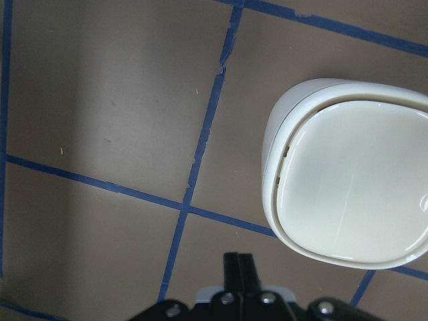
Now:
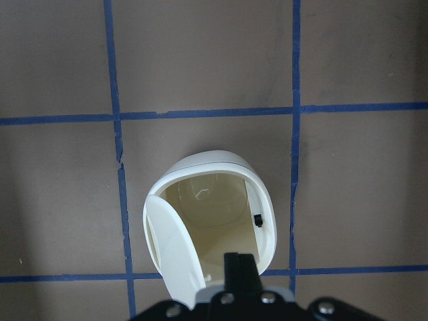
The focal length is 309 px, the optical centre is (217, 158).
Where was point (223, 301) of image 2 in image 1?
on the gripper
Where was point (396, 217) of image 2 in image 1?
out of view
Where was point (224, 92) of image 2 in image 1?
[397, 11]
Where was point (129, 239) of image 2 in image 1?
[199, 165]
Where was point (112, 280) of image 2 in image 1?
[162, 206]
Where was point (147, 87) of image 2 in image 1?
out of view
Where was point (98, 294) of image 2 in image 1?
[141, 216]
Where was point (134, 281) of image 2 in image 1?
[188, 215]
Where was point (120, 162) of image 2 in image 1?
[223, 66]
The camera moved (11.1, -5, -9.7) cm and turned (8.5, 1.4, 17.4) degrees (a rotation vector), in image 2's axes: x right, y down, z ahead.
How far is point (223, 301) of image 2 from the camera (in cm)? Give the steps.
In image 1: it moves with the camera, so can't triangulate
Depth by eye ≈ 11.1 cm
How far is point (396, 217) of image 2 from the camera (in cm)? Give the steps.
In image 1: out of view, so can't triangulate
Depth by eye ≈ 44.3 cm
